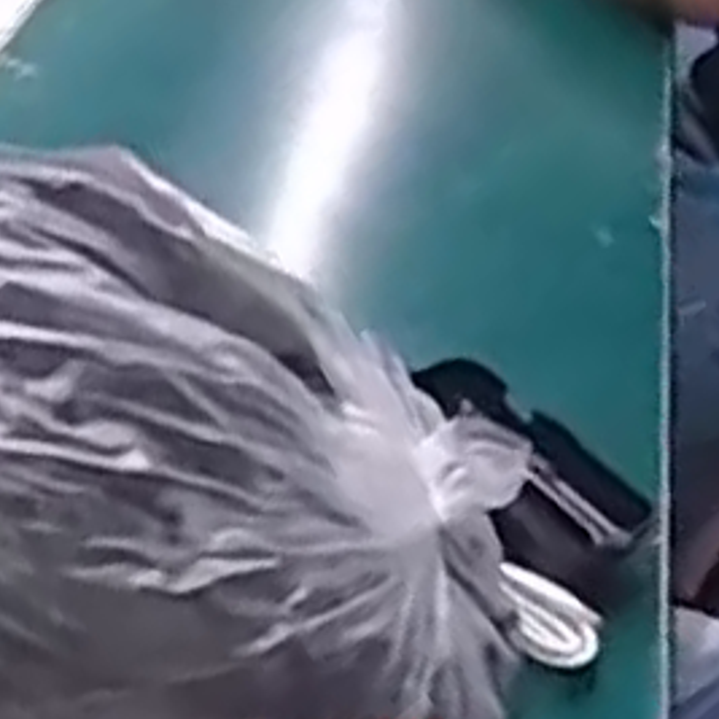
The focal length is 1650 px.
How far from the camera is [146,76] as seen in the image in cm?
101.5

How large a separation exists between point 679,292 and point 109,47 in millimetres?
413

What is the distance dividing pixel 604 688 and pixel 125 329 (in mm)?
208

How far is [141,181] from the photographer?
46.6 cm

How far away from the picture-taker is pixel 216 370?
42.7 cm

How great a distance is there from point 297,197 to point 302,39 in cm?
12.8

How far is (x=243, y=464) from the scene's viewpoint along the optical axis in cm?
42.8

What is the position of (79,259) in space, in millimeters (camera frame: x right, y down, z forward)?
(-76, -27, 446)

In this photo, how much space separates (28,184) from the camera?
18.20 inches

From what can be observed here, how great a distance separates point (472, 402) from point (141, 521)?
0.245 m

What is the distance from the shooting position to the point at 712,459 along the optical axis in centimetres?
129.0

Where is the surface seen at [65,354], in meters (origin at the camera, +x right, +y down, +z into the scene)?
(-0.075, -0.001, 0.417)

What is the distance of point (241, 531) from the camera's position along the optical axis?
1.381ft

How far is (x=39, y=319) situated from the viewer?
0.422 meters

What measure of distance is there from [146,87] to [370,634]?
655 mm

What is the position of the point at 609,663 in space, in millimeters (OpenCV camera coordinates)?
(80, 98, 533)

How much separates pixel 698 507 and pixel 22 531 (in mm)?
999

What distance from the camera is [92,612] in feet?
1.293
